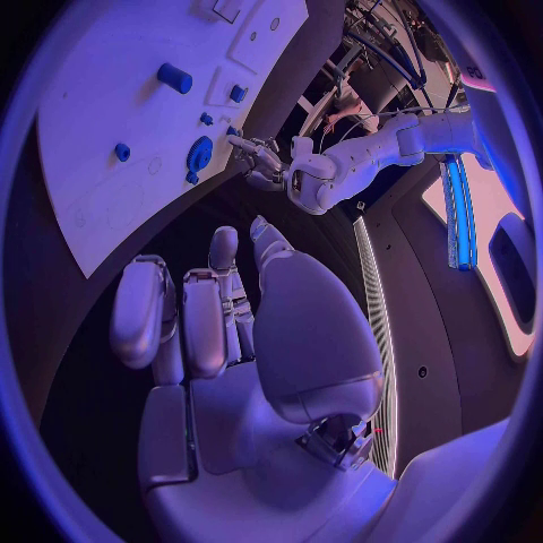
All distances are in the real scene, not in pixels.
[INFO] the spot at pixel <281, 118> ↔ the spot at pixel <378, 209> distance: 263.6 cm
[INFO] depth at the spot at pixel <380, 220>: 206.0 cm
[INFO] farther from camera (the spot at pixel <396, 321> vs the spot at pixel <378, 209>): the spot at pixel <378, 209>
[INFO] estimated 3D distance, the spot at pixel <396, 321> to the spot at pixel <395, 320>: 1.9 cm
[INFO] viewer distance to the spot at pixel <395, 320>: 112.2 cm
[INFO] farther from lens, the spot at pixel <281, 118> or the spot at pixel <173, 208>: the spot at pixel <281, 118>
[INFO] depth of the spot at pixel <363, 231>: 231.0 cm
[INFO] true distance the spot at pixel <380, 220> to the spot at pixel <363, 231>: 34.2 cm
